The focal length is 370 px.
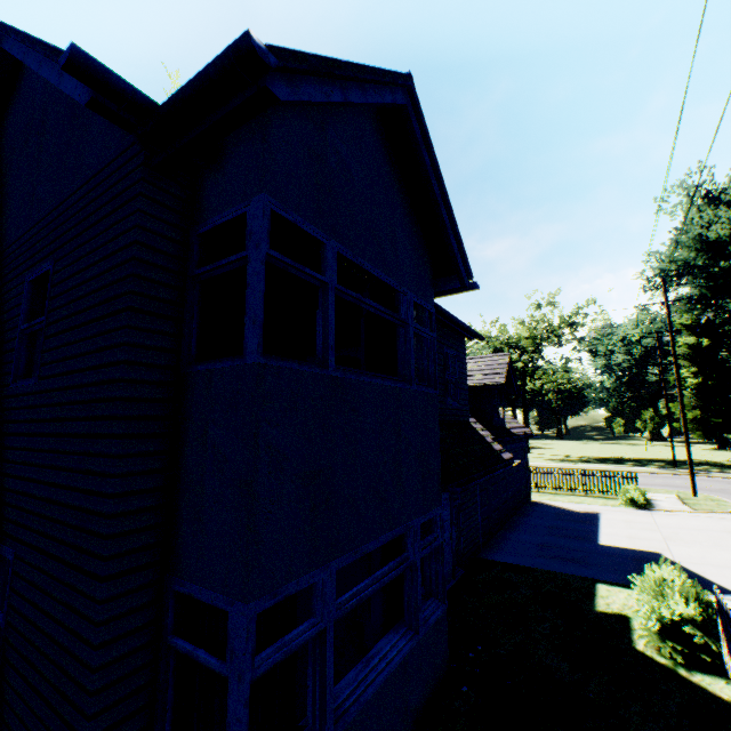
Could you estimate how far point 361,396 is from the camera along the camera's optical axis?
14.6 feet

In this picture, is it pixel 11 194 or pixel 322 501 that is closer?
pixel 322 501

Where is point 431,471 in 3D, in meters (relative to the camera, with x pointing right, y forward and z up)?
(1.08, 6.00, -1.73)

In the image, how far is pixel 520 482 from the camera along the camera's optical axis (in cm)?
1756

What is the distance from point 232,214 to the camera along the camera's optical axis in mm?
3619

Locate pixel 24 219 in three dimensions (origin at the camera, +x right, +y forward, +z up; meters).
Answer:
(-5.30, 5.68, 2.26)

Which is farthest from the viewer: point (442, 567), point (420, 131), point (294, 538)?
point (442, 567)

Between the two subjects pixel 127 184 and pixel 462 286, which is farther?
pixel 462 286

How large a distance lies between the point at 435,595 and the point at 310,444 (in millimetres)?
4193

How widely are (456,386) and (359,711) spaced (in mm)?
8168

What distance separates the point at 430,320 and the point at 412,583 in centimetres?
429

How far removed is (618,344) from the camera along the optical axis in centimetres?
7775

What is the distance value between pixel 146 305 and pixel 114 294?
0.37 metres

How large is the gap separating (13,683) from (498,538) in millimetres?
12499

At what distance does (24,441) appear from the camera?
14.5ft

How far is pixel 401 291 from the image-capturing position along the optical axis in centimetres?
569

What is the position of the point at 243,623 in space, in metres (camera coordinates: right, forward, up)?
(-0.94, 2.82, -1.99)

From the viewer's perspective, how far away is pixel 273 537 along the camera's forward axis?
3115 mm

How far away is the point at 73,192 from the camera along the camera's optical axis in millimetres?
4621

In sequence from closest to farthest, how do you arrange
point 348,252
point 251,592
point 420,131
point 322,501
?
point 251,592 < point 322,501 < point 348,252 < point 420,131

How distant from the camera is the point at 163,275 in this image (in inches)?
146

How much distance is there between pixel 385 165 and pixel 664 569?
994 centimetres
